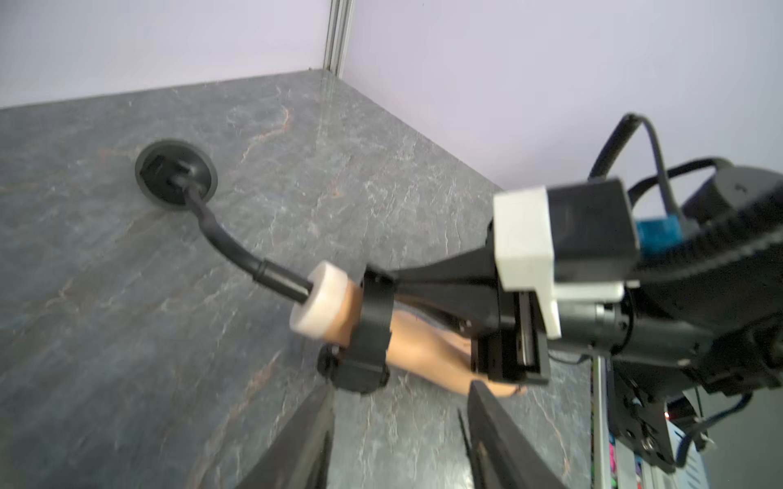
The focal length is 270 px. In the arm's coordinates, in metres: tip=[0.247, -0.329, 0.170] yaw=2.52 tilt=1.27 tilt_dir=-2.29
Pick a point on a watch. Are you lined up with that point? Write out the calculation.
Watch: pixel (372, 322)
Going straight down, the gripper lands at: (325, 469)
Gap right in the image ~ 0.001 m
Gap up in the image ~ 0.051 m
Image right, in the arm's axes = (cos(yaw), sin(yaw)) = (cos(2.52), sin(2.52)) = (-0.813, 0.582)
Image up, in the arm's axes = (-sin(yaw), cos(yaw)) = (-0.582, -0.813)
Move = gap right * image right + gap up * image up = 0.001 * (-0.813, 0.582) + 0.051 * (-0.582, -0.813) = (-0.030, -0.041) m
Goal = tip + move = (0.247, -0.329) + (-0.030, -0.041) = (0.217, -0.370) m
Length of the move = sqrt((-0.030)**2 + (-0.041)**2) = 0.051 m
Lined up (within 0.02 m)? 0.051 >= 0.02, so no
